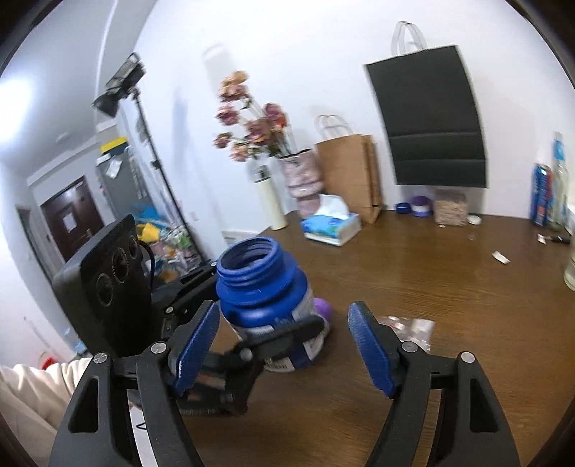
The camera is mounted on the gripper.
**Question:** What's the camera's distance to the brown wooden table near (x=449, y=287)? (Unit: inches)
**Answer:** 12.5 inches

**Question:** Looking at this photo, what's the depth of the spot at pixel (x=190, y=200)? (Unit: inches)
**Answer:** 66.1 inches

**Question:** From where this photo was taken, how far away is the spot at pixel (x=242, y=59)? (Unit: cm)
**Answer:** 66.6 centimeters

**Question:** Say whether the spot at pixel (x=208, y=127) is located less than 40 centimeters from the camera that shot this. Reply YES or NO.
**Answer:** NO

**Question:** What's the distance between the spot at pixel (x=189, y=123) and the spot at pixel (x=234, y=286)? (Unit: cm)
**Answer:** 139.1 centimeters

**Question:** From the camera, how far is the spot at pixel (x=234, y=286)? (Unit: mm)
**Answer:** 121 millimeters

